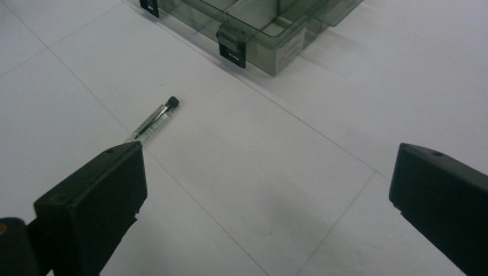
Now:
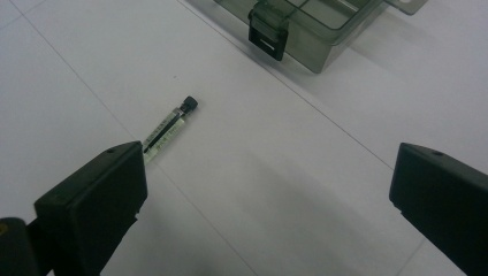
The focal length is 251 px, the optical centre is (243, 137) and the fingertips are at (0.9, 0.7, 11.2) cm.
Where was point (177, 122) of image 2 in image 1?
[162, 116]
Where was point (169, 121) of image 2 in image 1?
[156, 115]
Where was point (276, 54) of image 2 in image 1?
[240, 63]
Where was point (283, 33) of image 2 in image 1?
[241, 45]
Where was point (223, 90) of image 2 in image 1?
[200, 92]
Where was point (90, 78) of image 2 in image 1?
[96, 89]
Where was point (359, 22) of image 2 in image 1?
[295, 32]
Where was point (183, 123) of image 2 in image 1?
[167, 117]
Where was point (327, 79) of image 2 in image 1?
[282, 80]
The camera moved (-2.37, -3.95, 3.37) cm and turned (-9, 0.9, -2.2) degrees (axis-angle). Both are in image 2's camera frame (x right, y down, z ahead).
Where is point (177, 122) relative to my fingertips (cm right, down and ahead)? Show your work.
In image 1: (162, 116)
Lens distortion: small
With the camera's turn undone = (162, 116) rotated by (9, -0.9, 2.2) degrees = (157, 72)
Parallax in y = 72 - 122 = -50 px
Pixels from centre = 72 - 137 = -65 px
Depth = (focal length * move down - pixels from centre * move ahead) / parallax = (251 * (-3.95) - (-65) * 3.37) / (-50) = (-991.45 - (-219.05)) / (-50) = -772.4 / (-50) = 15.4 cm
Right of the camera = (x - centre x) * depth / focal length = (177 - 243) * 15.4 / 251 = -4.0 cm
Down from the camera = (y - centre y) * depth / focal length = (122 - 137) * 15.4 / 251 = -0.9 cm
Offset = (right, down, depth) - fingertips = (-4.0, -0.9, 15.4) - (0.9, 0.7, 11.2) = (-4.9, -1.6, 4.2) cm
Between the fingers? no
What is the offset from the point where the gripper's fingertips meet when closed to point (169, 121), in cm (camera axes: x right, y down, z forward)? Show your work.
In image 1: (156, 115)
Lens distortion: small
With the camera's turn undone = (156, 115) rotated by (9, -0.9, 2.2) degrees = (151, 71)
Parallax in y = 71 - 121 = -50 px
Pixels from centre = 71 - 137 = -66 px
Depth = (focal length * move down - pixels from centre * move ahead) / parallax = (251 * (-3.95) - (-66) * 3.37) / (-50) = (-991.45 - (-222.42)) / (-50) = -769.03 / (-50) = 15.4 cm
Right of the camera = (x - centre x) * depth / focal length = (169 - 243) * 15.4 / 251 = -4.5 cm
Down from the camera = (y - centre y) * depth / focal length = (121 - 137) * 15.4 / 251 = -1.0 cm
Offset = (right, down, depth) - fingertips = (-4.5, -1.0, 15.4) - (0.9, 0.7, 11.2) = (-5.4, -1.7, 4.2) cm
Between the fingers? no
